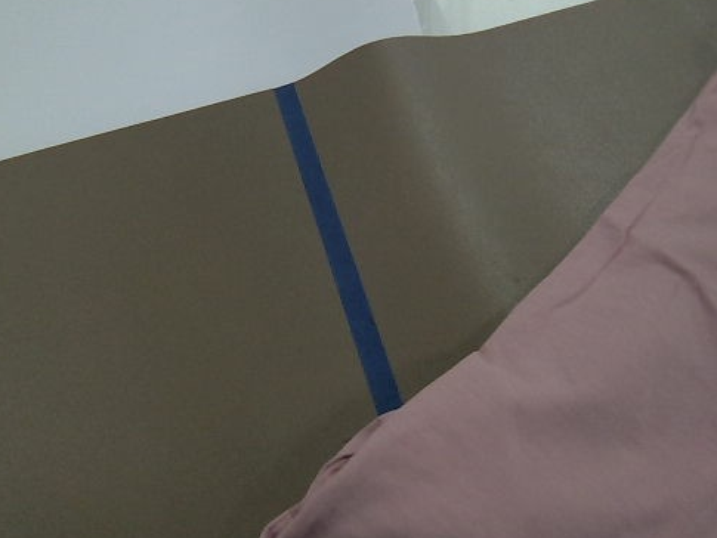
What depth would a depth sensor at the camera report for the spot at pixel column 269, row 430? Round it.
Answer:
roughly 25 cm
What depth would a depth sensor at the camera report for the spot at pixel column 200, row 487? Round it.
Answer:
roughly 24 cm
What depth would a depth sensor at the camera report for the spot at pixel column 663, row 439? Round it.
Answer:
roughly 24 cm
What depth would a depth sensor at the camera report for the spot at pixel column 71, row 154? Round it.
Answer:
roughly 32 cm
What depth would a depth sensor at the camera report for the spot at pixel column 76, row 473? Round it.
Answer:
roughly 25 cm
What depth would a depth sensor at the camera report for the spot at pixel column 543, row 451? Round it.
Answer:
roughly 24 cm
